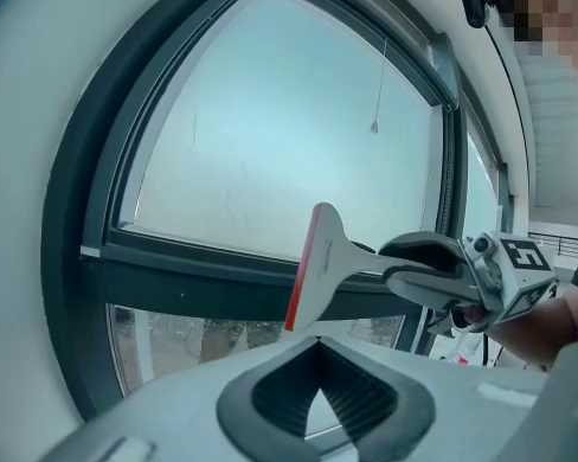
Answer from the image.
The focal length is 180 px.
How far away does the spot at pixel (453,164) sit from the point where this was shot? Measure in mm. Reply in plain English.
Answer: The spot at pixel (453,164) is at a depth of 480 mm.
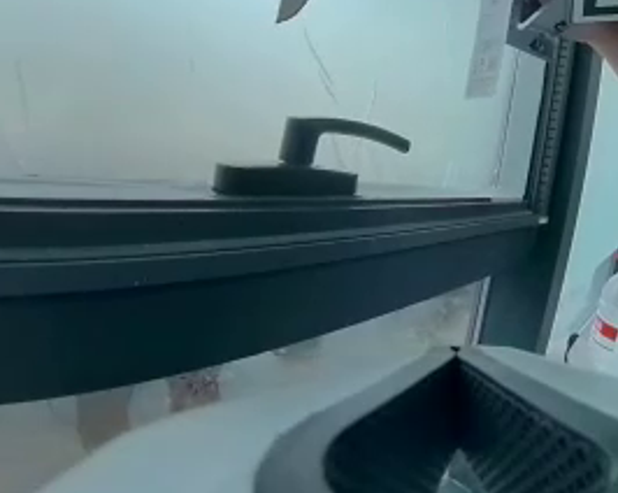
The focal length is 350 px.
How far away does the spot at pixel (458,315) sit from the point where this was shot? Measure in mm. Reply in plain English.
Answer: The spot at pixel (458,315) is at a depth of 611 mm.
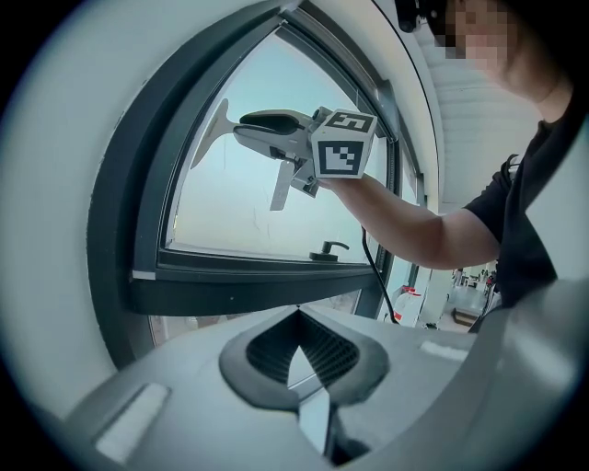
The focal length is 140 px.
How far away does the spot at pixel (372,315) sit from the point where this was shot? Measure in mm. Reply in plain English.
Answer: The spot at pixel (372,315) is at a depth of 651 mm.
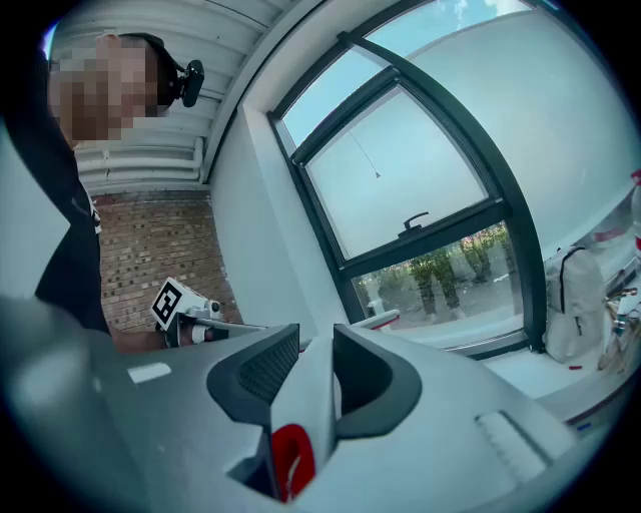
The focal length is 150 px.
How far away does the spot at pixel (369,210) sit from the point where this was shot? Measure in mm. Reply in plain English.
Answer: The spot at pixel (369,210) is at a depth of 808 mm.
